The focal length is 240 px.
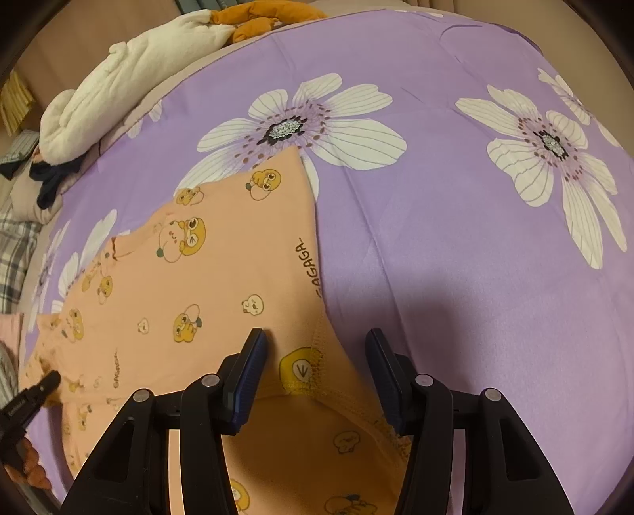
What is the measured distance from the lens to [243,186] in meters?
0.165

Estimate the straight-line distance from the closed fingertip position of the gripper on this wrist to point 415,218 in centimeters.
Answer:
9.0

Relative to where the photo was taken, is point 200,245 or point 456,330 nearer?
point 456,330

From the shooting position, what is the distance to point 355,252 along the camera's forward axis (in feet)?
0.440

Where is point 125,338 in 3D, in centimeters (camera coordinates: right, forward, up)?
(-14.6, 14.1, -5.0)

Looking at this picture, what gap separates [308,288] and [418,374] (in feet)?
0.226

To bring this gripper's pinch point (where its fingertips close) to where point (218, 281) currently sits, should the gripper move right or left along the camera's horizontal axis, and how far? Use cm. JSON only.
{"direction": "left", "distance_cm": 6.0}

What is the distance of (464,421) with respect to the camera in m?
0.062

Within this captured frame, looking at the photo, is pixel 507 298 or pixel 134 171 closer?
pixel 507 298

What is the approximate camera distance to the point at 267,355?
0.113 meters

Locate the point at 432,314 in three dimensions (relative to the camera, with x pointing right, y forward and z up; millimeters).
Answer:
(58, 110, -21)

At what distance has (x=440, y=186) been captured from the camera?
14.1cm

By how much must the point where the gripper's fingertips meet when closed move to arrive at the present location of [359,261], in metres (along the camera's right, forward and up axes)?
(0.023, 0.002, 0.043)

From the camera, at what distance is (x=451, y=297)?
111 millimetres

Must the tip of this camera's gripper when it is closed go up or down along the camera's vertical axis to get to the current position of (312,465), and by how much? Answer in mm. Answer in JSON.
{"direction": "down", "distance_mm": 52}

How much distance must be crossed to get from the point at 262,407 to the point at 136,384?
104mm

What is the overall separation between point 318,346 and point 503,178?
0.570 feet

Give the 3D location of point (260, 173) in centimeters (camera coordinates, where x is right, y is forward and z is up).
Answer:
(-4.1, 16.5, 7.2)

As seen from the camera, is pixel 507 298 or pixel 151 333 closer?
pixel 507 298

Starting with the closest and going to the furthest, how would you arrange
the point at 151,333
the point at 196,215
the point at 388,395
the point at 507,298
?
the point at 388,395, the point at 507,298, the point at 151,333, the point at 196,215

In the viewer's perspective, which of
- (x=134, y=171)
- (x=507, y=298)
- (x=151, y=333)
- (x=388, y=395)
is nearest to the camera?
(x=388, y=395)

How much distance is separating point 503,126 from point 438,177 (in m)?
0.131

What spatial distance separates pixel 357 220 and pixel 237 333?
0.094m

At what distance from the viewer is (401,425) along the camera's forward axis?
0.209 ft

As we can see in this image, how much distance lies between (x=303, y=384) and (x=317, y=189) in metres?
0.122

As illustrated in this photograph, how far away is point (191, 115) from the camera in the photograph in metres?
0.296

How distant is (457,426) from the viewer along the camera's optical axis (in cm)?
6.2
